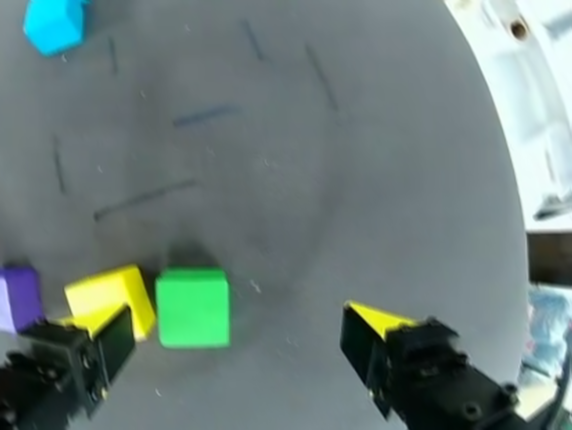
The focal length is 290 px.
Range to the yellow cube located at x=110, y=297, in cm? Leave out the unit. 10.3
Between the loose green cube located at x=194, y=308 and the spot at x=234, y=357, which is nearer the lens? loose green cube located at x=194, y=308
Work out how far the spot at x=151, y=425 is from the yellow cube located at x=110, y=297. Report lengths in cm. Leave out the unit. 10.0
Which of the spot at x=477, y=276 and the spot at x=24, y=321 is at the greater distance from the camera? spot at x=477, y=276
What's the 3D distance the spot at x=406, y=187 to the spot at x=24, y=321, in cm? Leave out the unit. 23.4
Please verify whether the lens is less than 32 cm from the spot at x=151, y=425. Yes.
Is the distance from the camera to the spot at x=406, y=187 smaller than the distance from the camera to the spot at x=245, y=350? No.
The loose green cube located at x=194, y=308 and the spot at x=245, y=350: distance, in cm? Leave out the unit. 5.3
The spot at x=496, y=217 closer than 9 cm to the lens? No.
